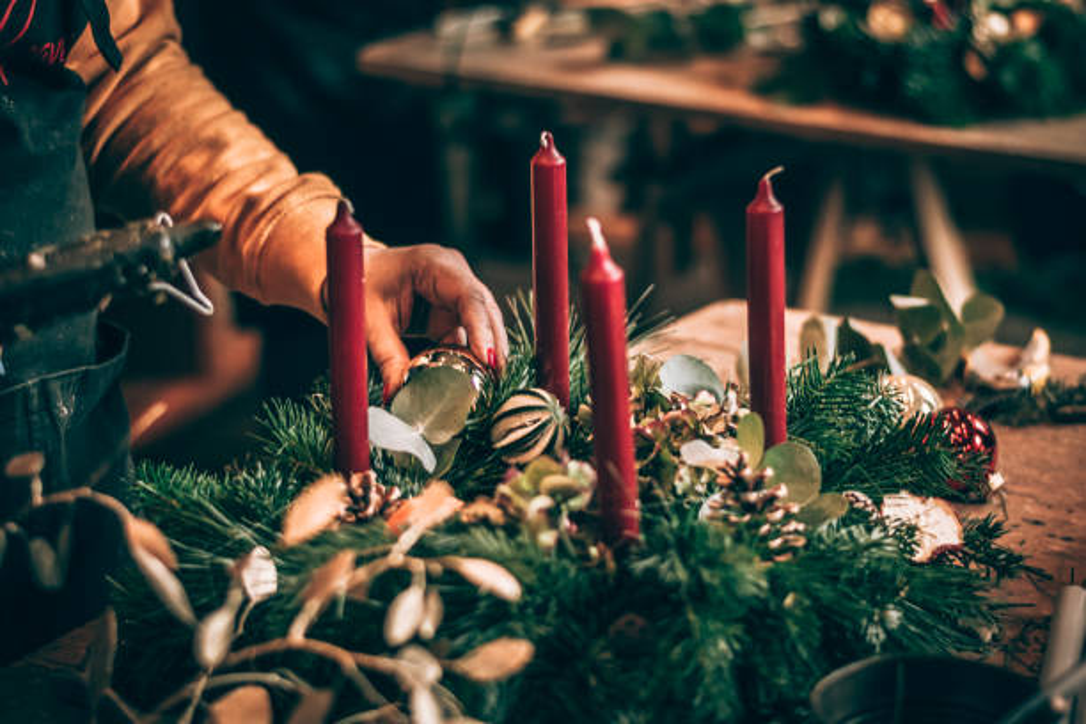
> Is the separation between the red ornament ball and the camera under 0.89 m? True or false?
false
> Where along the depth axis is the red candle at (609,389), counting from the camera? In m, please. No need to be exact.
0.84 m
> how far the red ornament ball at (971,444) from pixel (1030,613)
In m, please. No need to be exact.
0.14 m
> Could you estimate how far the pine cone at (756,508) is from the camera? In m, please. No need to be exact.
0.91 m
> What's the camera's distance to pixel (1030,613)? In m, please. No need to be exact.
1.02 m
